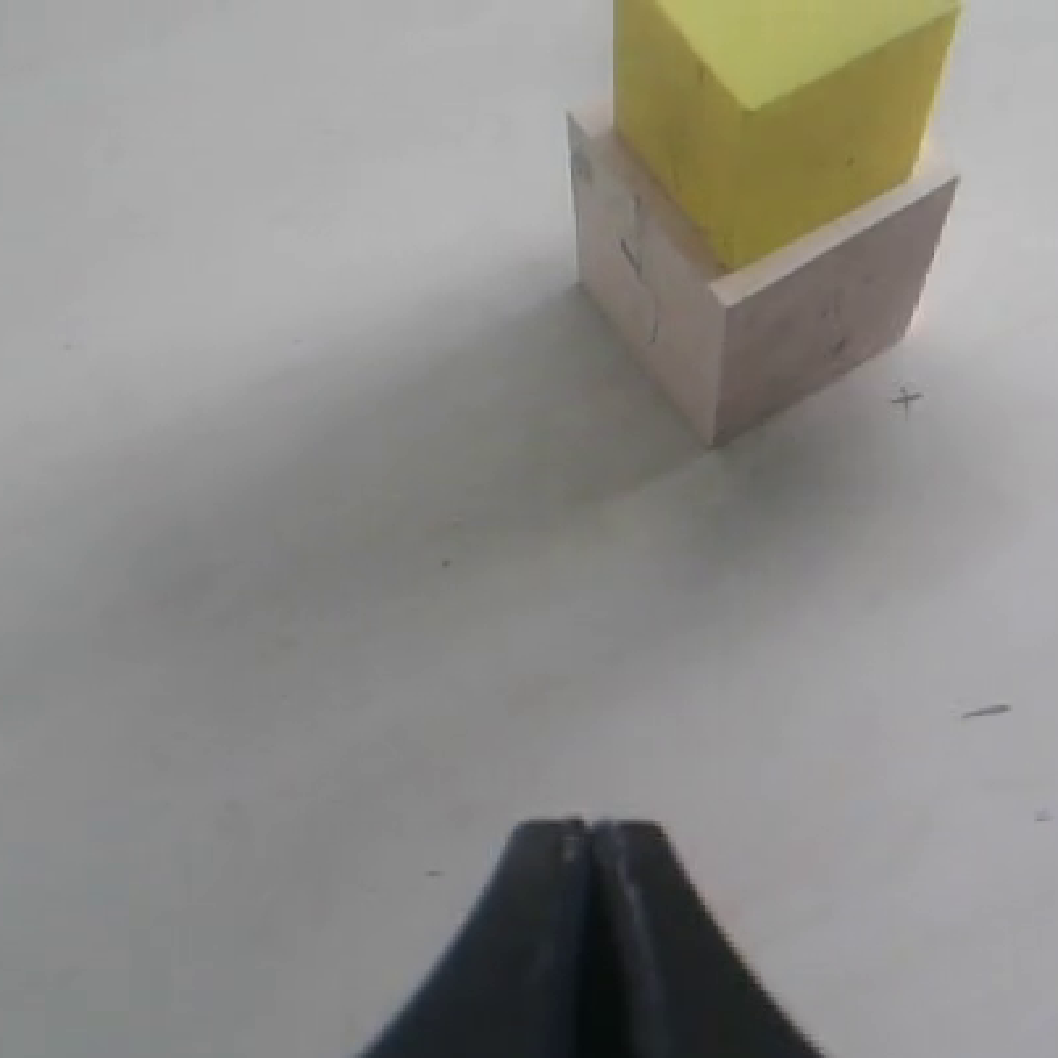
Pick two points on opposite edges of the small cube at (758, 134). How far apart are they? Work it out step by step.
True size ≈ 8.0 cm
Opposite edges: (622, 134), (925, 134)
Apparent size = 925 - 622 = 303 px
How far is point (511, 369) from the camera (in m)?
0.43
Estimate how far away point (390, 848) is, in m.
0.36
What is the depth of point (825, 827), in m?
0.36
